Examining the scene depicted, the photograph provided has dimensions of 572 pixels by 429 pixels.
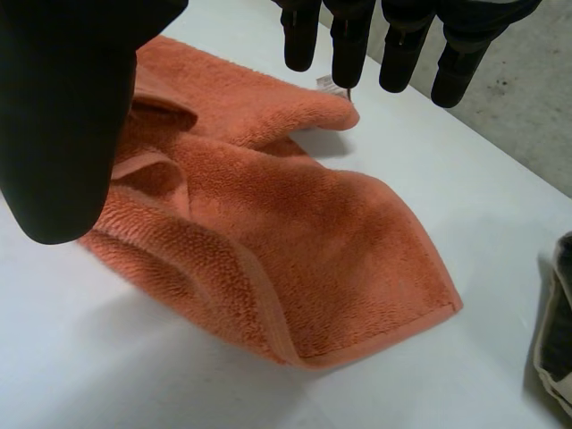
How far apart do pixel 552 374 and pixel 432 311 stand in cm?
7.0

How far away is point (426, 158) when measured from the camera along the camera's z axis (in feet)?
1.305

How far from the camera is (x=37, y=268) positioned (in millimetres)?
157

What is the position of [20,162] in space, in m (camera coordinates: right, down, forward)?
(-0.052, -0.010, 0.069)

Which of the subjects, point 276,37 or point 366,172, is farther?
point 276,37

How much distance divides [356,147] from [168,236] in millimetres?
249

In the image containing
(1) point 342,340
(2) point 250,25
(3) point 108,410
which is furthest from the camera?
(2) point 250,25

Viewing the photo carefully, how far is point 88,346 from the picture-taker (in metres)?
0.147

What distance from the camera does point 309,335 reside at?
18.0 centimetres

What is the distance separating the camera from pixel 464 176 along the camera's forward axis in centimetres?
40.4

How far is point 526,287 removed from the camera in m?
0.287

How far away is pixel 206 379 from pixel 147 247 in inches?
2.50

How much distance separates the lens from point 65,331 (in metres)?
0.148

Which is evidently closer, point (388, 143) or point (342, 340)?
point (342, 340)

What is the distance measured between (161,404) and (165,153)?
13.0 cm

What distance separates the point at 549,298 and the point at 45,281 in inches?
13.92

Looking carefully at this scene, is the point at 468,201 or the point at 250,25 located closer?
the point at 468,201

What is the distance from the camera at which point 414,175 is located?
35.8cm

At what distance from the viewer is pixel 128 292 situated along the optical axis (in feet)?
0.536

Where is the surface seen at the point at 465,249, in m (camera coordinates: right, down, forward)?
(0.153, 0.032, 0.295)

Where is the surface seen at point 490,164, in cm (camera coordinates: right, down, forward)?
(28.0, -6.3, 47.2)

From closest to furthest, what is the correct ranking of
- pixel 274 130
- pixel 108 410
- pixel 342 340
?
pixel 108 410 < pixel 342 340 < pixel 274 130

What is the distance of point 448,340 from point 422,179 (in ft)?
0.616
